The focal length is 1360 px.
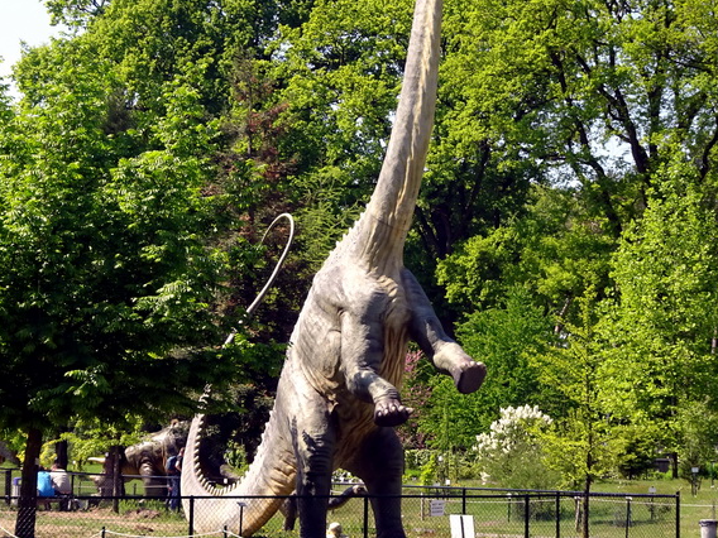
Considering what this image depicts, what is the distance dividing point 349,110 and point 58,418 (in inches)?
1057

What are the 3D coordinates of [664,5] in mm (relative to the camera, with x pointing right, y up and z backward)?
(8978, 7749, -39600)

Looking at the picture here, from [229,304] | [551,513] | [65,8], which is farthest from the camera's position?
[65,8]

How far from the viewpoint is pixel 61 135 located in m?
20.6

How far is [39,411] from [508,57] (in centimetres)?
2434

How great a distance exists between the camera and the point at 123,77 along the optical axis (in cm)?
4682

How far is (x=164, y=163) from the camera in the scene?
67.0 ft

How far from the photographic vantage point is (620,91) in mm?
40168

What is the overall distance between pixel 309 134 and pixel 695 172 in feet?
47.8

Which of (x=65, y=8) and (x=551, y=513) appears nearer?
(x=551, y=513)

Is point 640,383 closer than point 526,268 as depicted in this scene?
Yes

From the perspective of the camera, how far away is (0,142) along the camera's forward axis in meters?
20.9

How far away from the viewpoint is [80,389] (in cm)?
1841

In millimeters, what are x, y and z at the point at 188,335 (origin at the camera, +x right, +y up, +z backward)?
(-2415, -940, -19394)

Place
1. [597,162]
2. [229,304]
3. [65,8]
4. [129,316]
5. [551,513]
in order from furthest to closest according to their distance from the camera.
[65,8]
[597,162]
[229,304]
[551,513]
[129,316]

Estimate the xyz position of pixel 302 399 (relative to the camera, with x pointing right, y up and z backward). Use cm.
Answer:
(-84, -196, -2053)

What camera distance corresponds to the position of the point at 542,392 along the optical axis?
3705cm

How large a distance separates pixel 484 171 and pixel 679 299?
15018 millimetres

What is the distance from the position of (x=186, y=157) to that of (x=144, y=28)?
106ft

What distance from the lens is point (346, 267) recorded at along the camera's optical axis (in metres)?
20.0

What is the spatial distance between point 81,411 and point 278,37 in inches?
1319

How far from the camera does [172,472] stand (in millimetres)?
30059

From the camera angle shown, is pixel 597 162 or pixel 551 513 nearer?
pixel 551 513
